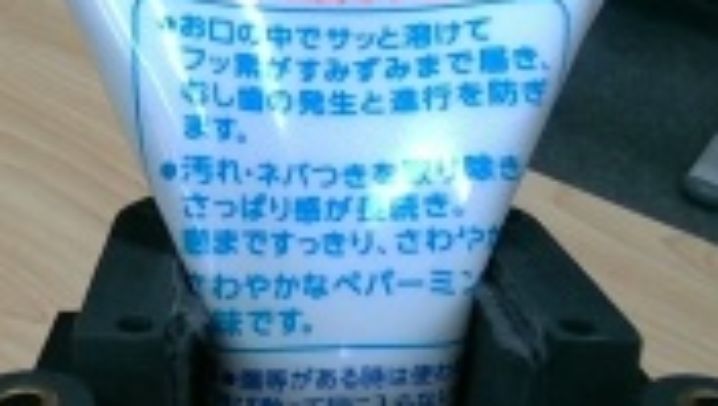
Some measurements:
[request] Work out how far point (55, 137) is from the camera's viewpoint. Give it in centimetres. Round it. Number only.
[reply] 38
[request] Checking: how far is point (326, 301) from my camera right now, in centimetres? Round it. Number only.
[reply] 8
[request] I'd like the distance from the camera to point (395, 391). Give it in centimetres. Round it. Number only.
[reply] 9
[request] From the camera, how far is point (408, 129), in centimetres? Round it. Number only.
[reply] 8
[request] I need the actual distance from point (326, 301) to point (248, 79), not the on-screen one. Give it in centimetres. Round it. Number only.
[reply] 2
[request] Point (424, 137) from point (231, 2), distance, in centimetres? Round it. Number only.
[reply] 2
